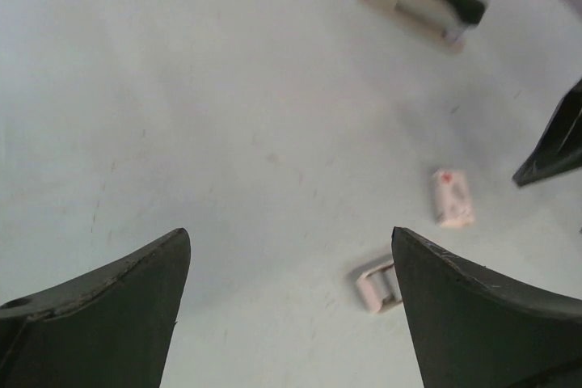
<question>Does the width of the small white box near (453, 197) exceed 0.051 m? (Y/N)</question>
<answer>N</answer>
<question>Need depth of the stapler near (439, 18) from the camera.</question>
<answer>about 0.433 m</answer>
